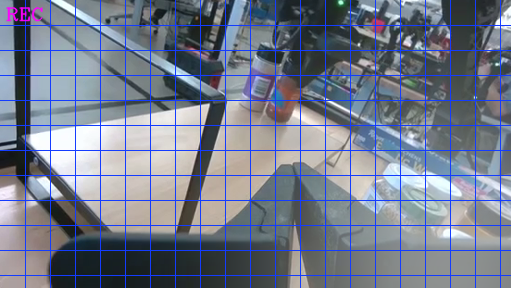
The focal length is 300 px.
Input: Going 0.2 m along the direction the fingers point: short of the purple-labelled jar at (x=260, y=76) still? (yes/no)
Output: Yes.
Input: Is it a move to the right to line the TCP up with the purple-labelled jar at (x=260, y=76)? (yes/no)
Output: No.
